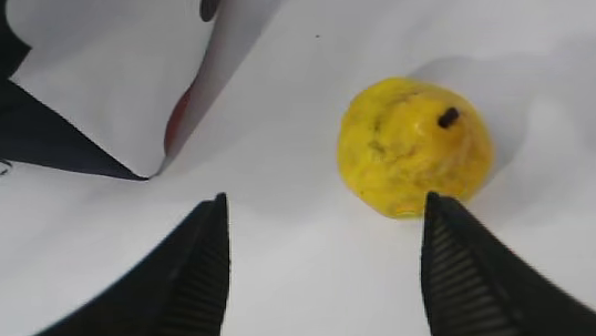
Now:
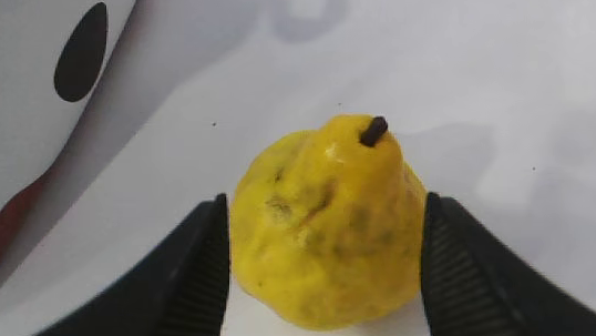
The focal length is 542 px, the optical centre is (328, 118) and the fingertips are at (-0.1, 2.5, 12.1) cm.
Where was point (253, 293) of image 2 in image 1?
[357, 196]
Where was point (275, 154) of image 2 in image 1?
[372, 102]
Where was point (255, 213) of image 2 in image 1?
[359, 148]
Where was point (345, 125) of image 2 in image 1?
[429, 110]
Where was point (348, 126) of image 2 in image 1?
[431, 112]
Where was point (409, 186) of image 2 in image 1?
[471, 140]
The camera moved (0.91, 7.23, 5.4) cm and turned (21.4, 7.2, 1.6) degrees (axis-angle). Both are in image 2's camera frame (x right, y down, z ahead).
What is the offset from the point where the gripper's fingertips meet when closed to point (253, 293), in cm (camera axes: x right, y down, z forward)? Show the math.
In image 1: (357, 196)
Lens distortion: small
With the camera's turn undone = (357, 196) rotated by (-21.4, -7.2, -1.6) degrees = (293, 426)
Shift in y = 426 - 293 = 133 px
Pixels from centre = 426 - 118 = 308 px
Depth = (focal length × move down - pixels from centre × move ahead) / shift = (542 × 7.23 - 308 × 5.4) / 133 = (3918.66 - 1663.2) / 133 = 2255.46 / 133 = 17.0 cm
Right of the camera = (x - centre x) × depth / focal length = (253 - 328) × 17.0 / 542 = -2.4 cm
Down from the camera = (y - centre y) × depth / focal length = (293 - 118) × 17.0 / 542 = 5.5 cm
From the fingertips = (right, down, depth) - fingertips = (-2.4, 5.5, 17.0) - (-0.1, 2.5, 12.1) = (-2.3, 3.0, 4.9) cm
If I closed now, would that point be between the fingertips? no
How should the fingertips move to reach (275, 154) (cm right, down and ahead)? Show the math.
In image 1: (372, 102)
Lens distortion: small
With the camera's turn undone = (372, 102) rotated by (-21.4, -7.2, -1.6) degrees = (306, 312)
Shift in y = 312 - 154 = 158 px
Pixels from centre = 312 - 118 = 194 px
Depth = (focal length × move down - pixels from centre × move ahead) / shift = (542 × 7.23 - 194 × 5.4) / 158 = (3918.66 - 1047.6) / 158 = 2871.06 / 158 = 18.2 cm
Right of the camera = (x - centre x) × depth / focal length = (275 - 328) × 18.2 / 542 = -1.8 cm
Down from the camera = (y - centre y) × depth / focal length = (154 - 118) × 18.2 / 542 = 1.2 cm
From the fingertips = (right, down, depth) - fingertips = (-1.8, 1.2, 18.2) - (-0.1, 2.5, 12.1) = (-1.7, -1.3, 6.1) cm
If I closed now, would that point be between the fingertips? no
